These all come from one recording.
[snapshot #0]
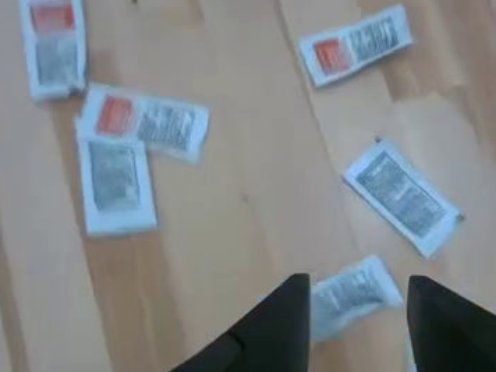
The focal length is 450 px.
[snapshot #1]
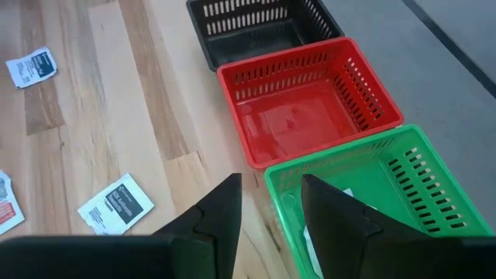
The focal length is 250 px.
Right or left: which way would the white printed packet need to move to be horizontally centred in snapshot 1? right
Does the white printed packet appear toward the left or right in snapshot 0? right
